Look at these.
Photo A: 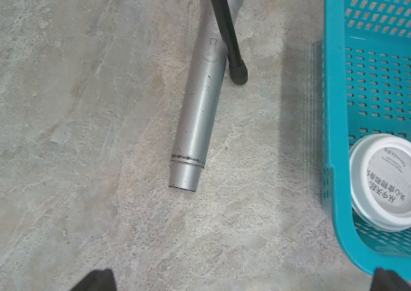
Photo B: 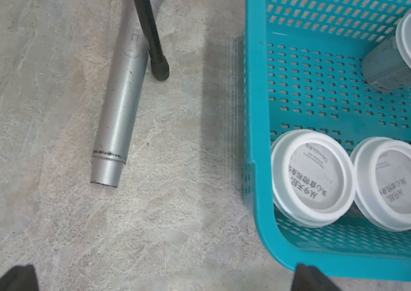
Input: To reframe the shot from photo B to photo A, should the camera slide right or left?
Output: left
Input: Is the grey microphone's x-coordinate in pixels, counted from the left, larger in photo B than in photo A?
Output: no
